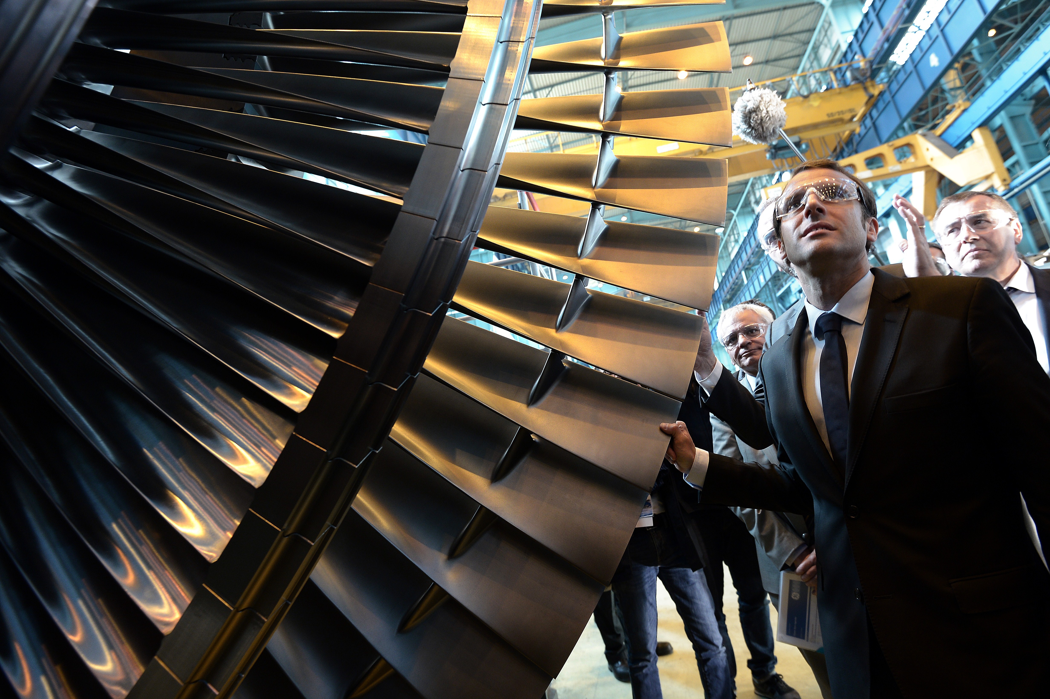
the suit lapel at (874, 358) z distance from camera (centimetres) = 130.3
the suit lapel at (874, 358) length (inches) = 15.3
